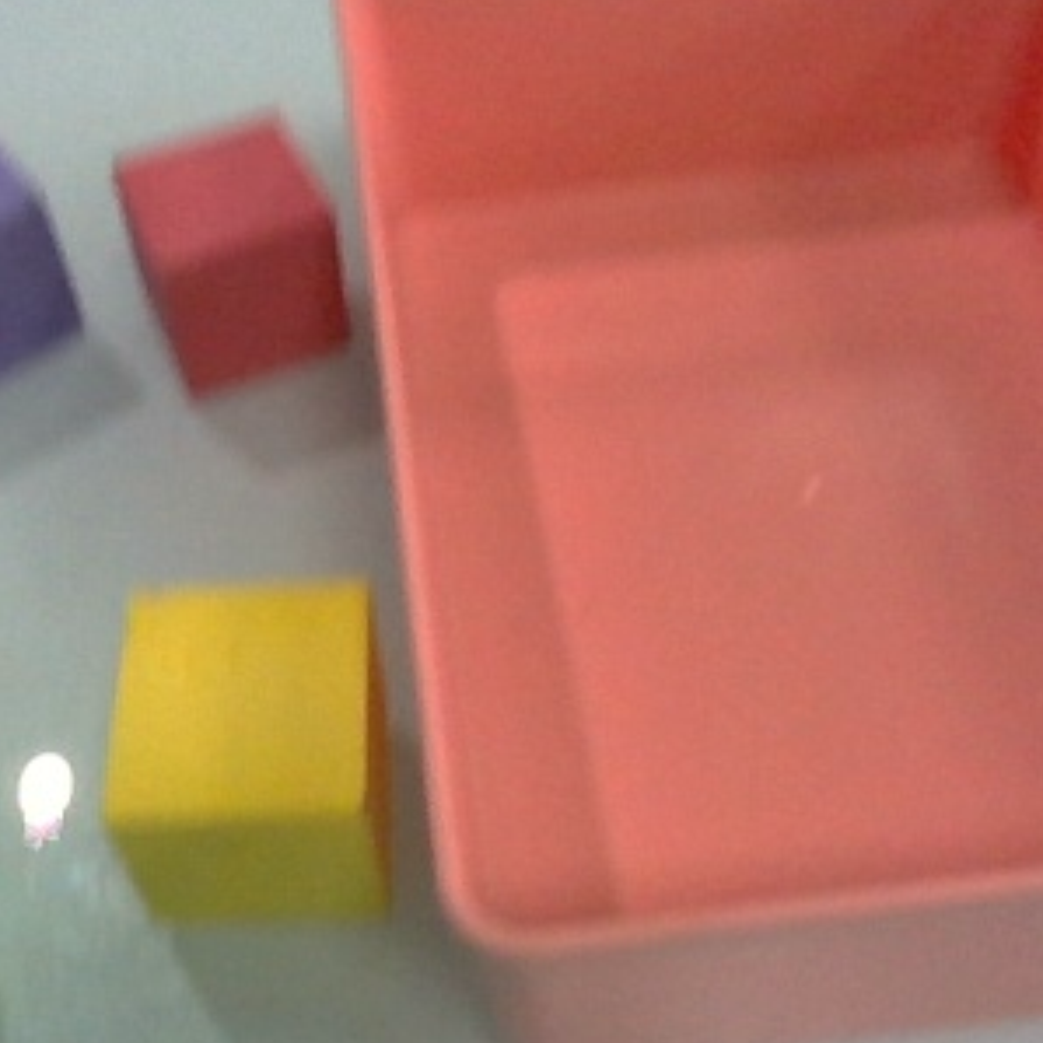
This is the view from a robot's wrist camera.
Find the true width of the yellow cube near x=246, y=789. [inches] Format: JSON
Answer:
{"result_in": 2.6}
